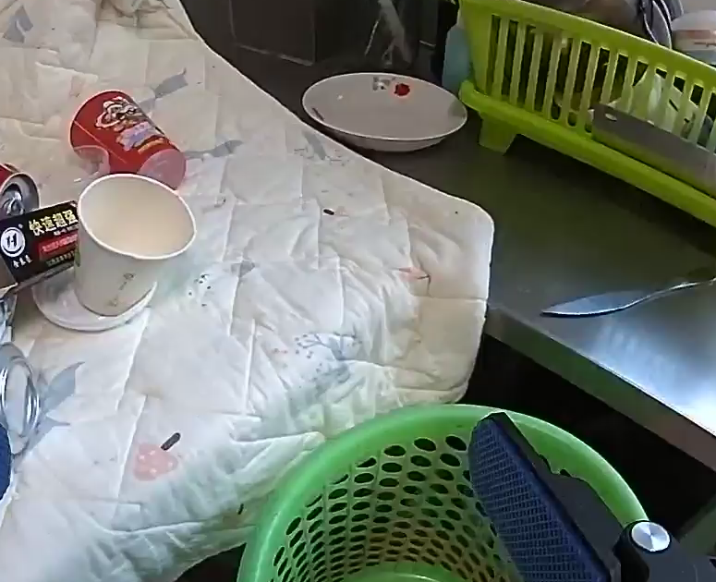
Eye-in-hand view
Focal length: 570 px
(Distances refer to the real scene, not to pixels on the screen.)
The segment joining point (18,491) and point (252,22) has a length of 74.2 cm.
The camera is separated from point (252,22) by 78.8 cm.
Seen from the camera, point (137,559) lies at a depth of 29.7 cm.
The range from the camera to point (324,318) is 39.4 cm.
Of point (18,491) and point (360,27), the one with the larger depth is point (360,27).
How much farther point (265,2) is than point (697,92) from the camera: 31.6 cm.
